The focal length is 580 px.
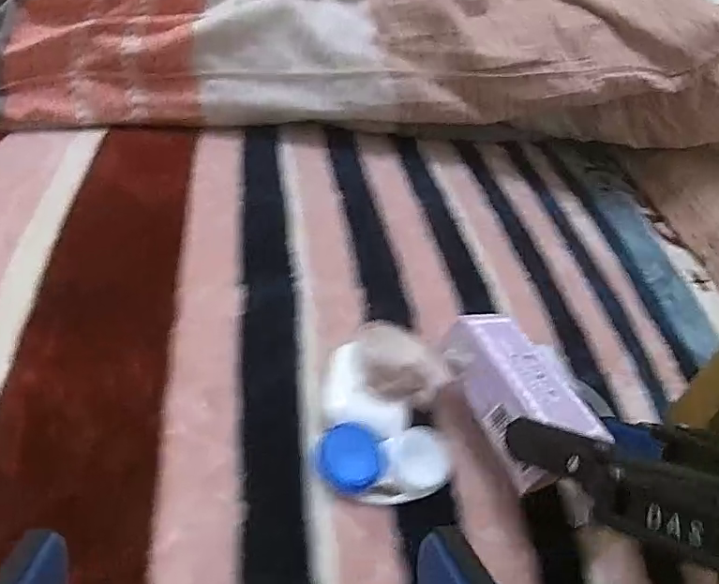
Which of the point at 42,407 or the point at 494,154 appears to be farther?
the point at 494,154

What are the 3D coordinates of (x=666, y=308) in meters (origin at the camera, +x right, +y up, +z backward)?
(0.278, -0.005, -0.466)

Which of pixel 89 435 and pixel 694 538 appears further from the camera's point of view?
pixel 89 435

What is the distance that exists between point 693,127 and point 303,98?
0.461 meters

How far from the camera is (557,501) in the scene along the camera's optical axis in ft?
0.879

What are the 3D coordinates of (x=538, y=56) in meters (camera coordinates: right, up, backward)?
(0.174, 0.222, -0.493)

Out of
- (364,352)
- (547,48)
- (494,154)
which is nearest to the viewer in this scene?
(364,352)

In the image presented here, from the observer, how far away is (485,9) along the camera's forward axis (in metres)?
0.505

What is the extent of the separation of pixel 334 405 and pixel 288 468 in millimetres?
38

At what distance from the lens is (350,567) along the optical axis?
20.8 cm

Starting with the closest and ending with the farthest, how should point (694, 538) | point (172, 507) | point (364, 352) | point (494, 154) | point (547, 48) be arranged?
point (694, 538) → point (172, 507) → point (364, 352) → point (547, 48) → point (494, 154)

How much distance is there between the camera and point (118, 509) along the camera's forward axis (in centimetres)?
19.1

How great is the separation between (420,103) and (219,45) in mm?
176

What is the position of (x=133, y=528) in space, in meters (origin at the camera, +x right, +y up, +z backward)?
(-0.082, -0.087, -0.188)

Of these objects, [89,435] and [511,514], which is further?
[511,514]

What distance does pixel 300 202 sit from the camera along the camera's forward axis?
39.7 cm

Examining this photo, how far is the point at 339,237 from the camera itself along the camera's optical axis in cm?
37.6

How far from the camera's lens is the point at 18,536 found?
167 mm

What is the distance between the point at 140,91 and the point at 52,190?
4.88 inches

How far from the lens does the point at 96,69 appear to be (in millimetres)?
389

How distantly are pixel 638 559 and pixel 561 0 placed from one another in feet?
1.740

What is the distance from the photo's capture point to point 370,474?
0.765 feet

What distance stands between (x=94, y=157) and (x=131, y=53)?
0.094m
